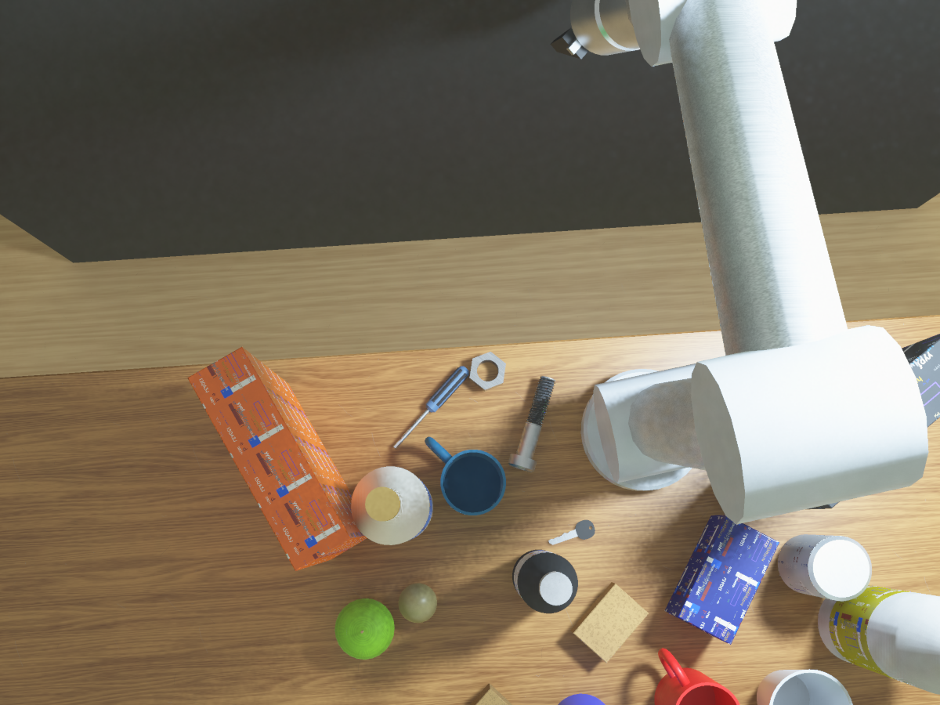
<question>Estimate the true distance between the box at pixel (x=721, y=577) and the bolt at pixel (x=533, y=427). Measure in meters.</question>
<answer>0.26</answer>
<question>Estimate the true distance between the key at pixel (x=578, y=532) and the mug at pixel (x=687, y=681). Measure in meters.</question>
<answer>0.20</answer>
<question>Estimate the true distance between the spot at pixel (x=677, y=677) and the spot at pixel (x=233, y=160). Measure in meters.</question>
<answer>1.00</answer>
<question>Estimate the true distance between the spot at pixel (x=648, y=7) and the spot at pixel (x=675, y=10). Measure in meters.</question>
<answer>0.04</answer>
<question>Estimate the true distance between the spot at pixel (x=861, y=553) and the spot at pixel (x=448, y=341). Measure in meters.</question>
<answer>1.19</answer>
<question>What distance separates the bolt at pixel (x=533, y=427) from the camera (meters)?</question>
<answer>1.29</answer>
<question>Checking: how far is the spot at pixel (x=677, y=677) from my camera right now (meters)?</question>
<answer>1.18</answer>
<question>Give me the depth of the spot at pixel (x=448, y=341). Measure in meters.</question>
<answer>2.26</answer>
